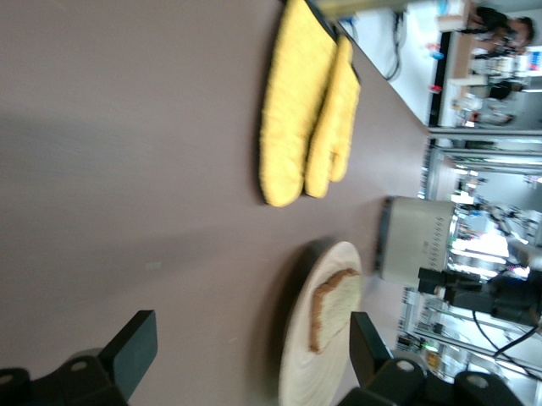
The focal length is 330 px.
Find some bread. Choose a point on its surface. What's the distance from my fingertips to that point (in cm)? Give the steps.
Where the fingertips would meet: pixel (253, 330), depth ≈ 16.4 cm
Bread: pixel (335, 298), depth ≈ 54.7 cm
Forward = object depth − fingertip depth = 54.7 − 16.4 = 38.3 cm
Right of the fingertips ≈ 11.4 cm
Down from the fingertips ≈ 9.1 cm
Distance = √(forward² + right² + down²) = √(38.3² + 11.4² + 9.1²) = 41.0 cm
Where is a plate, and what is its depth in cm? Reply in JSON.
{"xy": [309, 380], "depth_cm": 53.8}
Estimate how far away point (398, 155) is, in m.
1.007
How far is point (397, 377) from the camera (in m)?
0.100
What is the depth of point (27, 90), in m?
0.173
